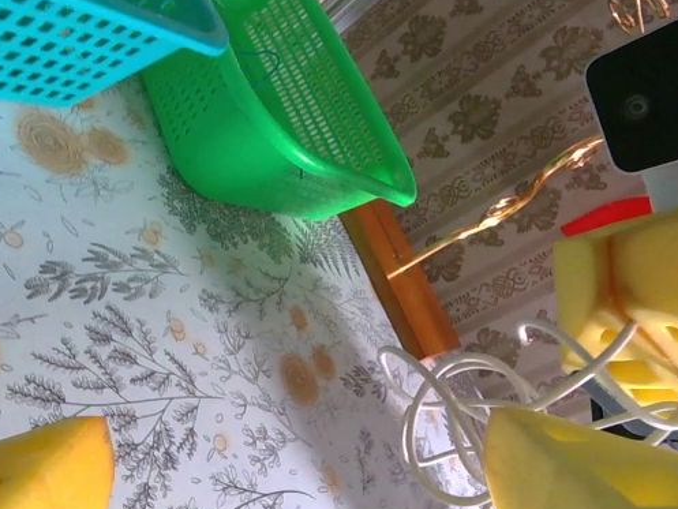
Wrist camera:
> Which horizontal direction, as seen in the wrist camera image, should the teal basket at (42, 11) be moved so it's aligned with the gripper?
right
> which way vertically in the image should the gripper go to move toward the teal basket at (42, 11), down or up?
up
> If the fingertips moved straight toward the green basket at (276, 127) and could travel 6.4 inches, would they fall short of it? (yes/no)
yes
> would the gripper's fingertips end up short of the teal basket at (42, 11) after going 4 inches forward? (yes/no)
yes
